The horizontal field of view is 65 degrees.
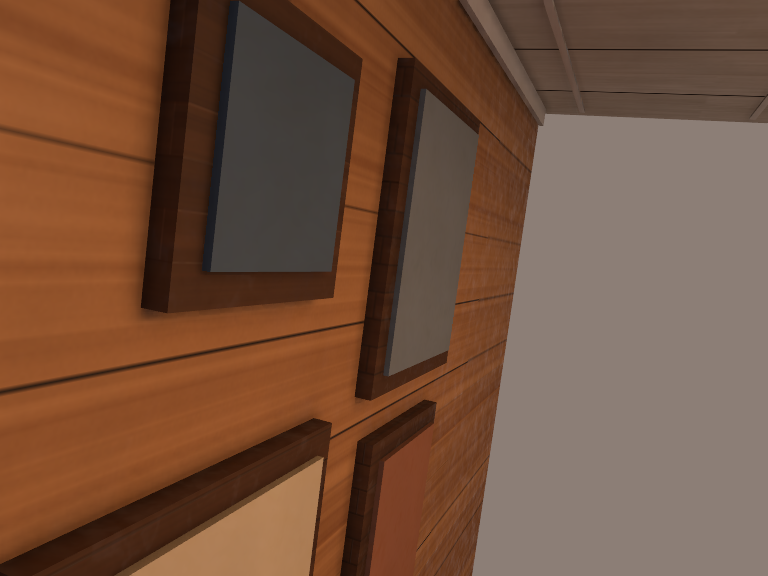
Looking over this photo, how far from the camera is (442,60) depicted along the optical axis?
1.547m

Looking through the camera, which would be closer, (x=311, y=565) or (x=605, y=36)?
(x=311, y=565)

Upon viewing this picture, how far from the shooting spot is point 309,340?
1.112m

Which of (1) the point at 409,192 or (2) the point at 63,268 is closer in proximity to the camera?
(2) the point at 63,268

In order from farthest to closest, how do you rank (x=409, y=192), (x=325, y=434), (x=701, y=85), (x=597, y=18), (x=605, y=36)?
(x=701, y=85), (x=605, y=36), (x=597, y=18), (x=409, y=192), (x=325, y=434)

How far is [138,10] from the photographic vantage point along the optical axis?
64.5 centimetres

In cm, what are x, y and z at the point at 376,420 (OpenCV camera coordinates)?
(-1.9, 32.8, 149.8)

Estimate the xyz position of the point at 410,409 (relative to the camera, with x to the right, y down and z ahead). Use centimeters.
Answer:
(7.5, 34.6, 172.5)

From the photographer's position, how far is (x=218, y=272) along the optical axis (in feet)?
2.534

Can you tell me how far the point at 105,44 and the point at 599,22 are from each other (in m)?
1.590

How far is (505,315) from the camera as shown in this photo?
291.4cm

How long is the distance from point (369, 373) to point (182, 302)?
2.197 feet

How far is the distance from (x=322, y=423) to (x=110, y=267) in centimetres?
59.1

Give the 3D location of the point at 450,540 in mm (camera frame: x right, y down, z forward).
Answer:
(277, 1051, 2523)

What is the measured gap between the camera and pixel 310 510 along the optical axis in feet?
3.596

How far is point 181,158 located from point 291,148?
20.7cm

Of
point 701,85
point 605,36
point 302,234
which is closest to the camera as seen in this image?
point 302,234

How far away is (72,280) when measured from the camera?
0.619 m

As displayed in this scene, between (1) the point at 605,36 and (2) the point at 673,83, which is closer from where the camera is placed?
(1) the point at 605,36

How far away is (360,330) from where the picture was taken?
4.337ft

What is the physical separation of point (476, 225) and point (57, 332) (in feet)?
5.488

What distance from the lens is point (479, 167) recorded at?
2.047 meters

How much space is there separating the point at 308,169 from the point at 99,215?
0.345 meters
